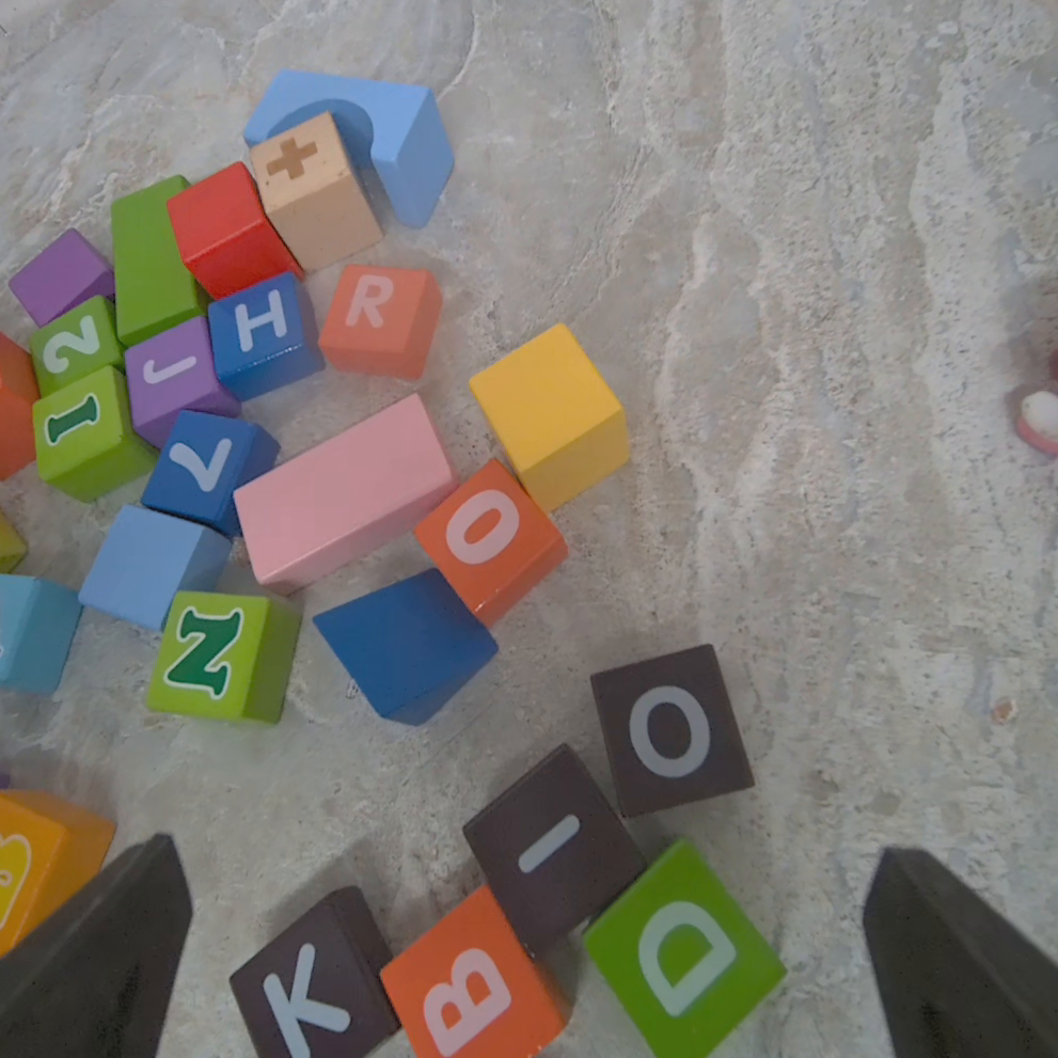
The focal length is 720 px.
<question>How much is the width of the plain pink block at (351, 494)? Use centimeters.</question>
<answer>Side to side, the width of the plain pink block at (351, 494) is about 3 centimeters.</answer>
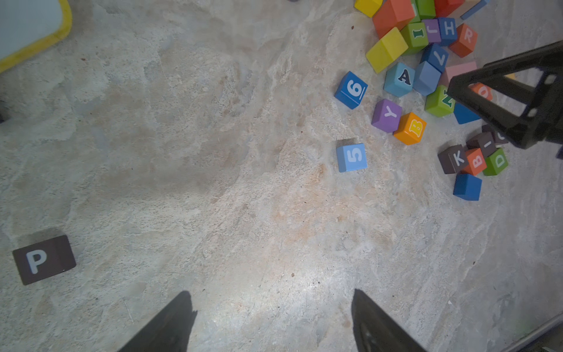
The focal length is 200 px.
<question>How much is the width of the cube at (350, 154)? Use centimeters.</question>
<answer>Side to side, the width of the cube at (350, 154) is about 3 centimeters.</answer>
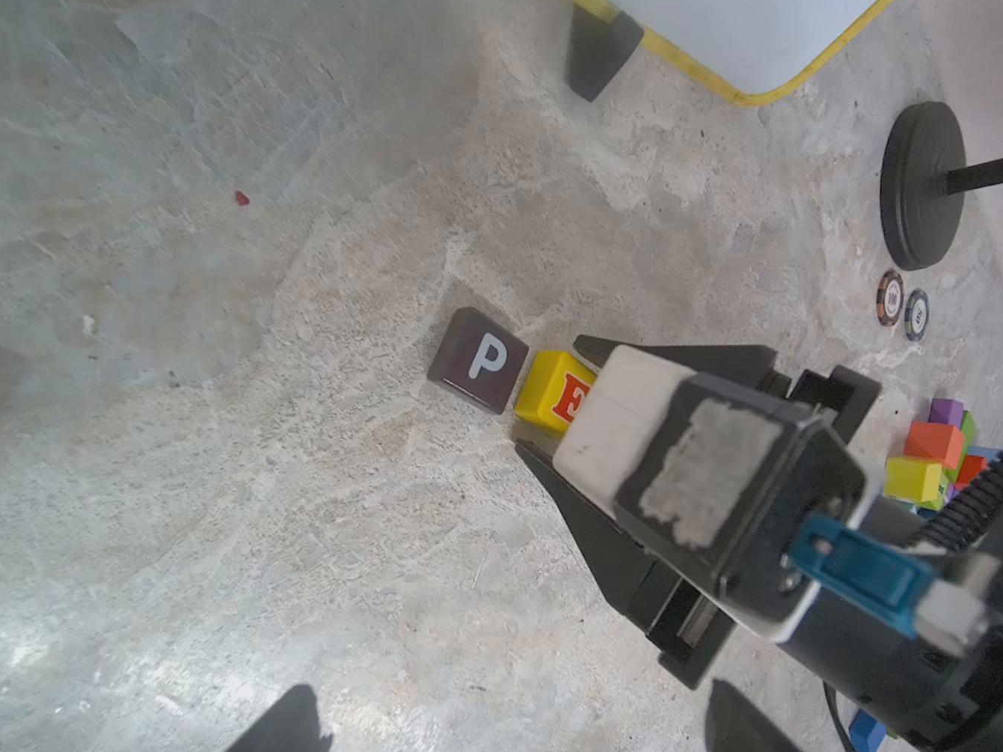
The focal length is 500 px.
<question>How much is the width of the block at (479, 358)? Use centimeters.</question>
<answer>Side to side, the width of the block at (479, 358) is about 3 centimeters.</answer>
